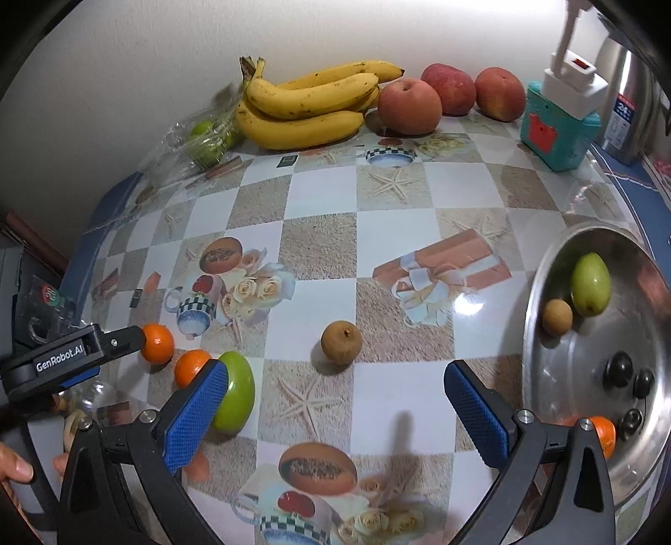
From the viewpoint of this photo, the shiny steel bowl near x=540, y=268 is twelve centimetres away.
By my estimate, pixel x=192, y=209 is twenty-seven centimetres from the camera.
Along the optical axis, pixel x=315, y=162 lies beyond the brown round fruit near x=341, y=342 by ten centimetres.
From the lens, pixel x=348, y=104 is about twenty-three centimetres away.
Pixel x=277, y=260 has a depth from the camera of twenty-one centimetres.
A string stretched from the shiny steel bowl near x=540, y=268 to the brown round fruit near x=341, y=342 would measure fourteen centimetres.
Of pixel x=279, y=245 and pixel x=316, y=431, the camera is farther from pixel x=279, y=245.
